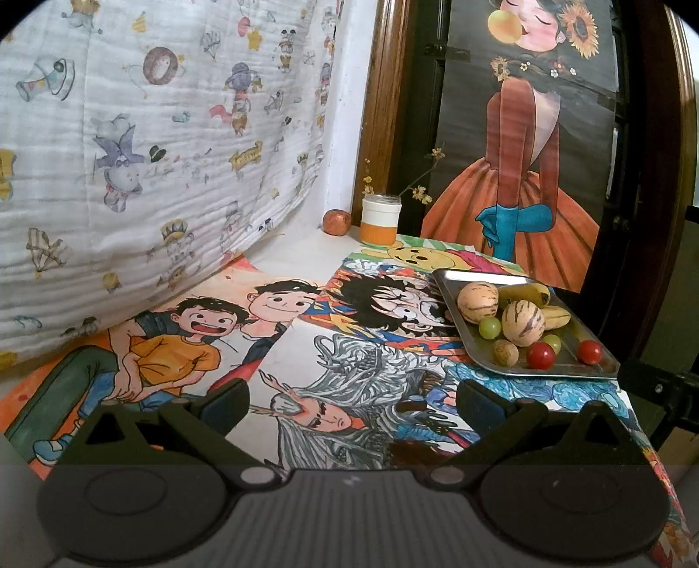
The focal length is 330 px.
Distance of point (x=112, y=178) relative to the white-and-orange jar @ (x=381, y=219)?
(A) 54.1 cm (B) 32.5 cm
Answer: A
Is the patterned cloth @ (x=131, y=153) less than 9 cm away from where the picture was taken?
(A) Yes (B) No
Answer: B
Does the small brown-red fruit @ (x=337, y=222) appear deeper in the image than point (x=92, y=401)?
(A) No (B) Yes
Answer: B
